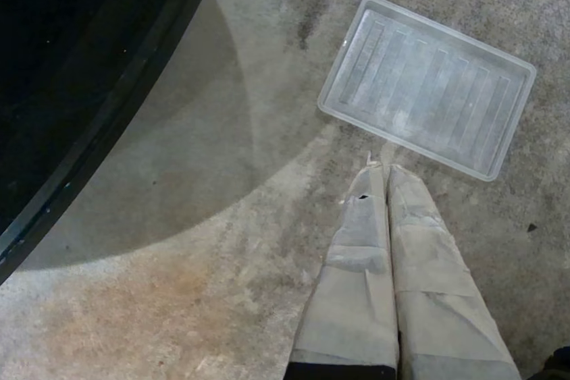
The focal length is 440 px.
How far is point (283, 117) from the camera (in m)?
0.61
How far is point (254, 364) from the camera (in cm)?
58.0
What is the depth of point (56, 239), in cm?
58.1
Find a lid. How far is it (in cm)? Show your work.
Pixel: (427, 86)
Edge pixels: (340, 50), (516, 126)
Size in pixels = sqrt((516 - 340)^2 + (126 - 50)^2) = 192 px
True size: about 27.7 cm
Distance = focal length * true size / size in pixels = 440 * 27.7 / 192 = 63.5 cm
